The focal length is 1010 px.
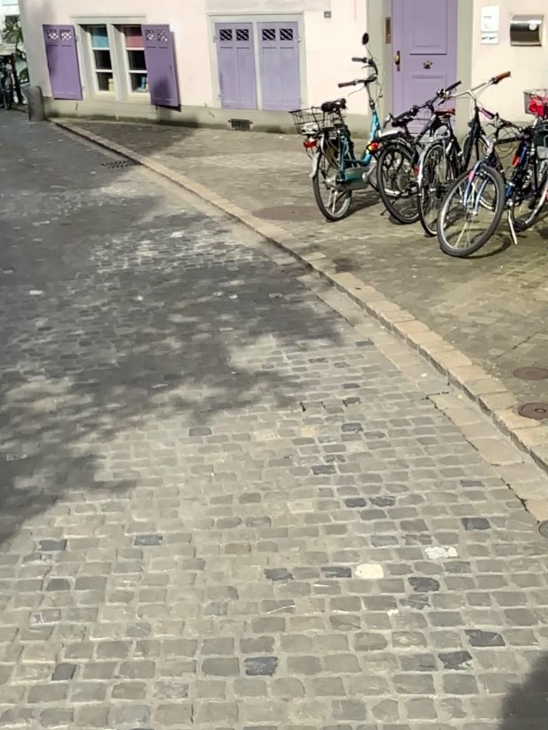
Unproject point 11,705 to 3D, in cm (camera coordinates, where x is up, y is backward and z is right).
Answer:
(-87, -254, -67)

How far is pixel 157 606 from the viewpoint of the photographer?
3.02 metres

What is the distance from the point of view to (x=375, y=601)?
3.03 m

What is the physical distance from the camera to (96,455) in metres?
4.20

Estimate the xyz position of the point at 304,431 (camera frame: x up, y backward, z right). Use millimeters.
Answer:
(-291, -4369, 131)

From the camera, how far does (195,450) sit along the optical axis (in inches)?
166

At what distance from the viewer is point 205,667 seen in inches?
106

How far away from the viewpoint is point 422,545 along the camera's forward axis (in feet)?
11.1

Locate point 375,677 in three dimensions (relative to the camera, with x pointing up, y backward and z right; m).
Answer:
(-0.83, -2.65, 0.27)

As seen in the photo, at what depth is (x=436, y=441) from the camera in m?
4.21

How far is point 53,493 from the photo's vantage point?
12.6 ft

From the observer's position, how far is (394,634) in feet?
9.36
